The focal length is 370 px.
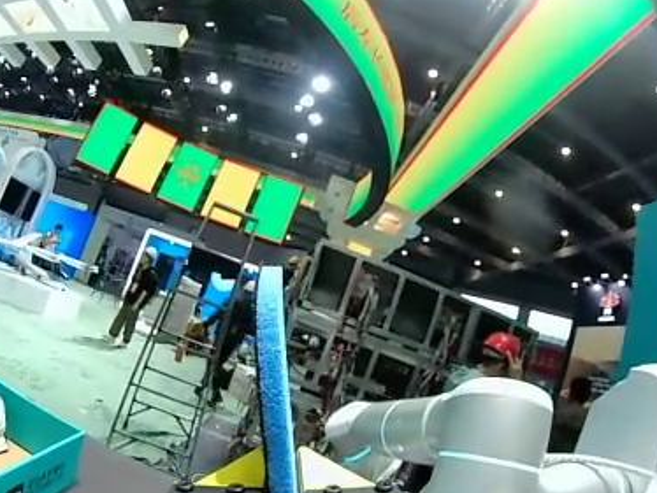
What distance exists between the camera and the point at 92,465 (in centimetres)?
67.7

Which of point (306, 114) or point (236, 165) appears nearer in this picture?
point (306, 114)

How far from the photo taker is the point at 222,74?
588.2 cm

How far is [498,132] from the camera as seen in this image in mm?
4525

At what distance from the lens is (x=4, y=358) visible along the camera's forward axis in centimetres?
250.0

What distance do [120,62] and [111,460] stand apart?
289.28 inches

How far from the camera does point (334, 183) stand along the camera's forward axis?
712.5cm

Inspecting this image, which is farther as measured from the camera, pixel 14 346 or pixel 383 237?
pixel 383 237

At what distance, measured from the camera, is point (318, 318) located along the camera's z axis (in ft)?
7.564

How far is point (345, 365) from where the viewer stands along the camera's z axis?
2.279 meters

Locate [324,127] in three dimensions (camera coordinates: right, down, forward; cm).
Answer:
(-5.4, -216.5, 648.5)

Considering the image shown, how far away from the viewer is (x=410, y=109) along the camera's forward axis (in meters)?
5.546

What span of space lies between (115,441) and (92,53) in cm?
657.6

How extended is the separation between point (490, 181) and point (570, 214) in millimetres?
1691

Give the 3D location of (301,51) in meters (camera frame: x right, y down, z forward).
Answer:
(-0.341, -2.904, 4.952)

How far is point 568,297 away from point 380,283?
639.6cm
